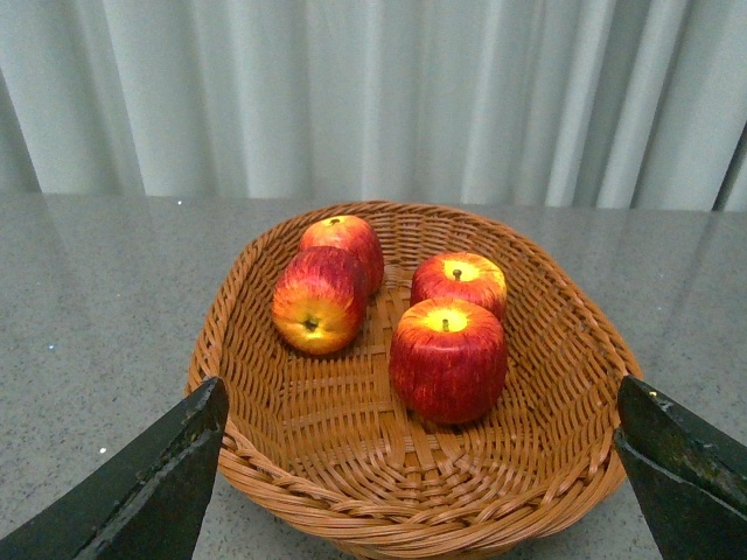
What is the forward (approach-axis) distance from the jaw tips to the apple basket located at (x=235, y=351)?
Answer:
5.5 inches
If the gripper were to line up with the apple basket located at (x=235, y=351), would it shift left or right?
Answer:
Left
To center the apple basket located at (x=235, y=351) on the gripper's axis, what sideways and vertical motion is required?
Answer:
Left 3.5 inches, down 3.9 inches
